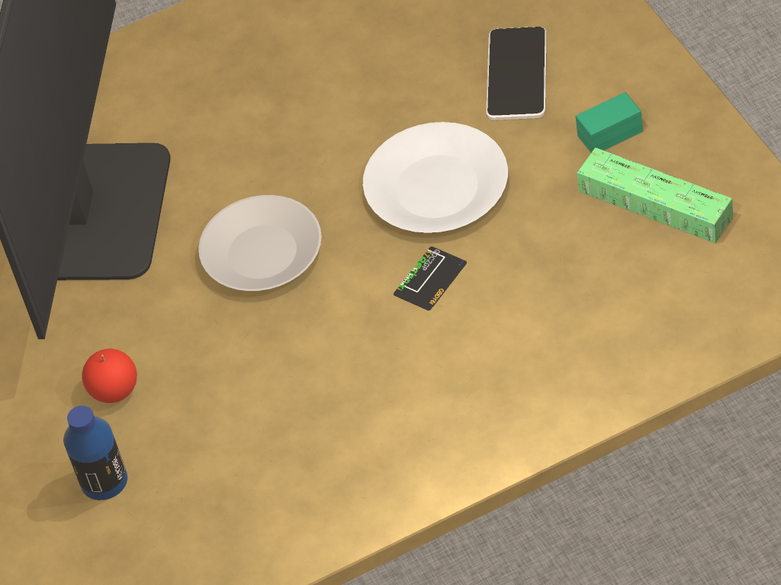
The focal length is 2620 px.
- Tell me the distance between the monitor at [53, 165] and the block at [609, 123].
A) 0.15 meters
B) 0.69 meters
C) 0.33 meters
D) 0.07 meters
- B) 0.69 meters
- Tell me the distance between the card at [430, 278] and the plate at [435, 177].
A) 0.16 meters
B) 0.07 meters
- A) 0.16 meters
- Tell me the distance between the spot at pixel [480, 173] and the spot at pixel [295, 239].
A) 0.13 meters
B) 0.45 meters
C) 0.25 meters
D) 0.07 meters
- C) 0.25 meters
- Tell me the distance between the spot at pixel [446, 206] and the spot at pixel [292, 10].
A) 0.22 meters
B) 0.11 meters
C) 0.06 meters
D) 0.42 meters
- D) 0.42 meters
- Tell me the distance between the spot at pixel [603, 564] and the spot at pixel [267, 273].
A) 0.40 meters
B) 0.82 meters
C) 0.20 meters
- B) 0.82 meters
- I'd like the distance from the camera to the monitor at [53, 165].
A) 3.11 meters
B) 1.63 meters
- A) 3.11 meters
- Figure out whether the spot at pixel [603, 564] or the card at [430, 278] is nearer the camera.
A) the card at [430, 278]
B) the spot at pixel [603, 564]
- A) the card at [430, 278]
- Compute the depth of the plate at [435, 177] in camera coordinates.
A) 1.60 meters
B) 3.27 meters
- B) 3.27 meters
